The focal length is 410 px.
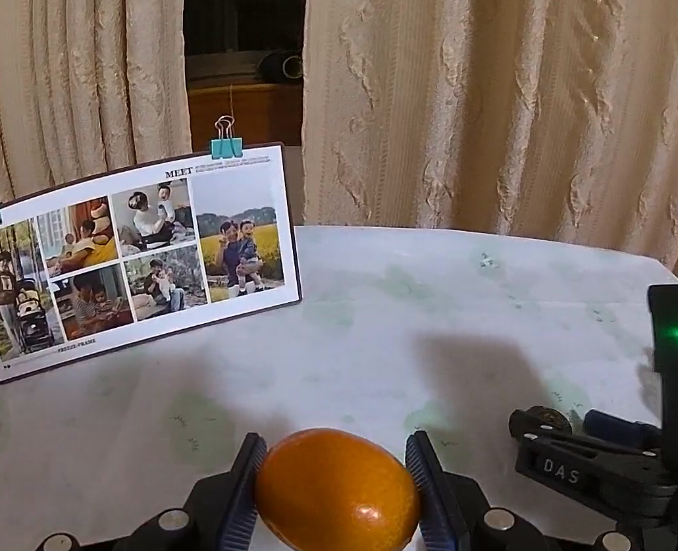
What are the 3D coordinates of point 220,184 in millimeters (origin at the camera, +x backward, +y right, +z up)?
(-318, -96, 77)

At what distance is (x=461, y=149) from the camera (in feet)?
2.296

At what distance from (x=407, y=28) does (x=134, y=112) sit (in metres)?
0.413

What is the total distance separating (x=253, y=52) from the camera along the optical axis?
27.39 inches

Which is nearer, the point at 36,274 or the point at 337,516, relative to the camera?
the point at 337,516

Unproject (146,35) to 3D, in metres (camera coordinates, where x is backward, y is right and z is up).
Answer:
(-0.459, -0.267, 0.356)

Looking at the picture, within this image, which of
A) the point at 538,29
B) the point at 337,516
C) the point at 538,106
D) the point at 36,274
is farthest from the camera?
the point at 538,106

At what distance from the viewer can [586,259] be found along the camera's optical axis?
1.579 ft

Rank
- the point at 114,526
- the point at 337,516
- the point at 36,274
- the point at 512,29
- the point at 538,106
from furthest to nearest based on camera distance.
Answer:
the point at 538,106 > the point at 512,29 > the point at 36,274 > the point at 114,526 > the point at 337,516

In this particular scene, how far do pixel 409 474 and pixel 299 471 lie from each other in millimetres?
29

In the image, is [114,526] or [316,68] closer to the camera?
[114,526]

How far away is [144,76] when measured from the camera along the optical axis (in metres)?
0.484

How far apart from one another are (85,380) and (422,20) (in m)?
0.602

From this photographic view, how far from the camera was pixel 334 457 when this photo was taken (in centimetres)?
8.9

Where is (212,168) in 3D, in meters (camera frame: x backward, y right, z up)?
(-0.313, -0.101, 0.089)

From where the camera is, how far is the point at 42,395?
25.1cm

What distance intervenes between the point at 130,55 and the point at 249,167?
34.9 cm

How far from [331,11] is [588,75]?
43.6cm

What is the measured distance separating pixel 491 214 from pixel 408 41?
323 millimetres

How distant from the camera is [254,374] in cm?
29.0

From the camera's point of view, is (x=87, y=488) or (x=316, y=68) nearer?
(x=87, y=488)

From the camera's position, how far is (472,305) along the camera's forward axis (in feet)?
1.245

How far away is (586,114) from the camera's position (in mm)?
574
